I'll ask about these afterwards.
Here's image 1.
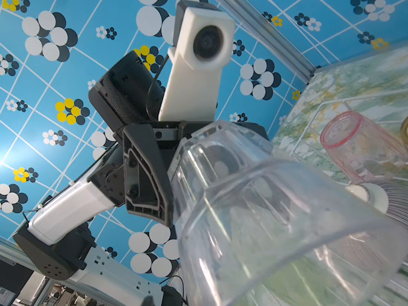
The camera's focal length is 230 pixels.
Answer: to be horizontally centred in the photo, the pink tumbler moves left.
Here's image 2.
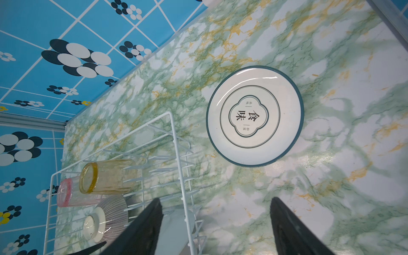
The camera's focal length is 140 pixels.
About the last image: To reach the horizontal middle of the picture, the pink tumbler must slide right.
